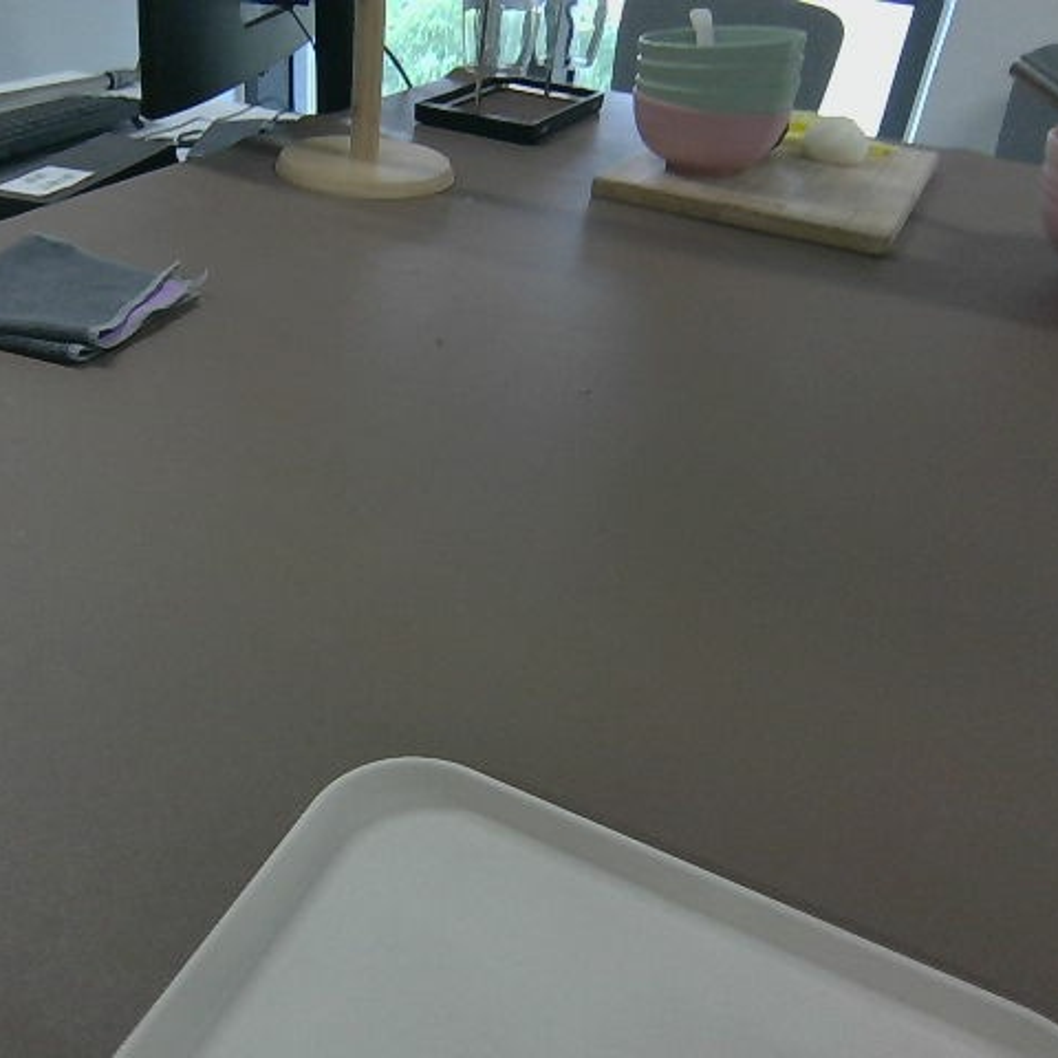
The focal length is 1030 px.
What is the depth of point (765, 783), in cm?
32.8
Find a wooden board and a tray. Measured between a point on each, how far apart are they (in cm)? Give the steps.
Wooden board: pixel (854, 208), depth ≈ 81.3 cm
Tray: pixel (501, 109), depth ≈ 103.0 cm
Gap across the image ≈ 31.2 cm
Depth gap = 103.0 - 81.3 = 21.7 cm
Straight-line distance = sqrt(gap across the image^2 + depth gap^2) = sqrt(31.2^2 + 21.7^2) = 38.0 cm
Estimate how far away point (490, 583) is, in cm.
40.6
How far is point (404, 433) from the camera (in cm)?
50.0
